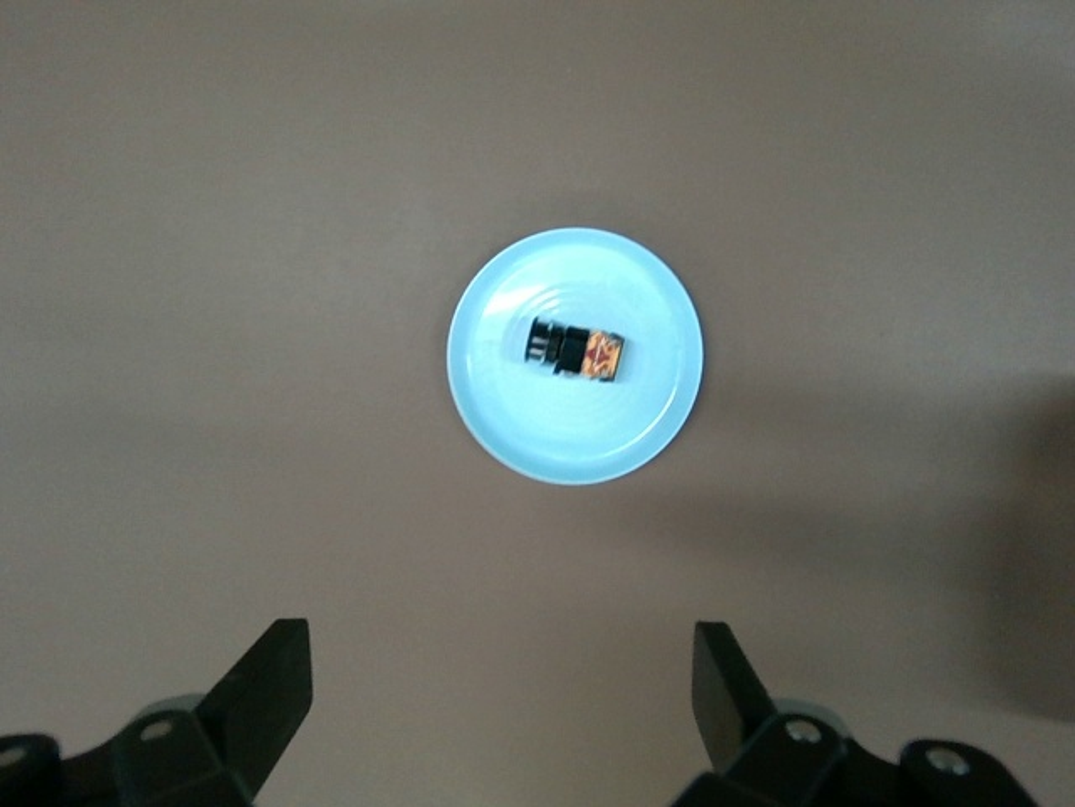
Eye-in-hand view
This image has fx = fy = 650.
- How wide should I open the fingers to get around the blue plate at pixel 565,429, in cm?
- Roughly 18.7 cm.
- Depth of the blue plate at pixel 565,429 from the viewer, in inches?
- Estimated at 19.4 in.
